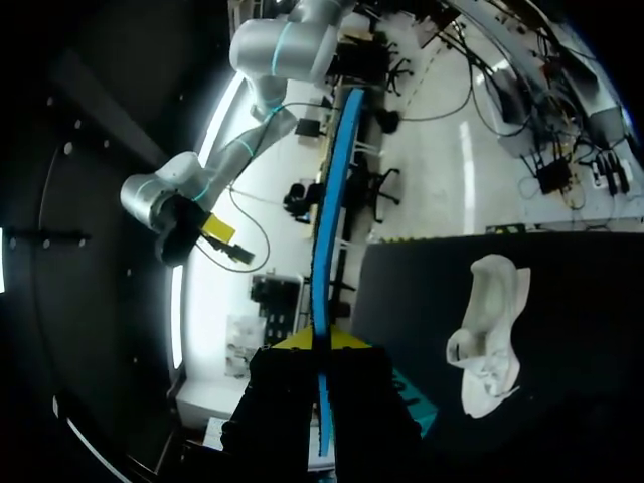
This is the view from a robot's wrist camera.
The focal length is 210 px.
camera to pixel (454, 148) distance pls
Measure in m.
about 1.33 metres
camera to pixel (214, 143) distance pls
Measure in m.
about 2.91 metres
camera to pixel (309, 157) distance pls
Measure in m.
about 3.22 metres
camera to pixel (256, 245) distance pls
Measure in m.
about 3.04 metres
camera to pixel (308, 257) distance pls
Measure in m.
about 3.20 metres
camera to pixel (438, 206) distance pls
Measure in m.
about 1.50 metres
